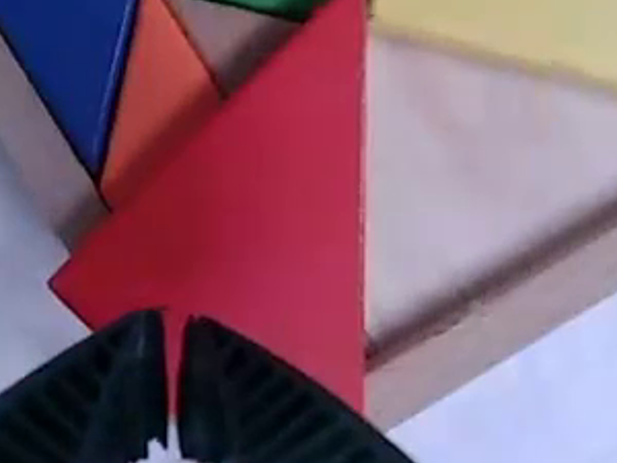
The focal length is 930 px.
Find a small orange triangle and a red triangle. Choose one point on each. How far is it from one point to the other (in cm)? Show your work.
Small orange triangle: pixel (169, 93), depth ≈ 15.3 cm
Red triangle: pixel (241, 233), depth ≈ 14.9 cm
Difference across the image ≈ 2.6 cm
Depth difference = 15.3 - 14.9 = 0.4 cm
Straight-line distance = √(difference across the image² + depth difference²) = √(2.6² + 0.4²) = 2.6 cm
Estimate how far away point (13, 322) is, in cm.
16.2
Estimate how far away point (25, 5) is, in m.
0.152
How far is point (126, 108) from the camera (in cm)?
15.3
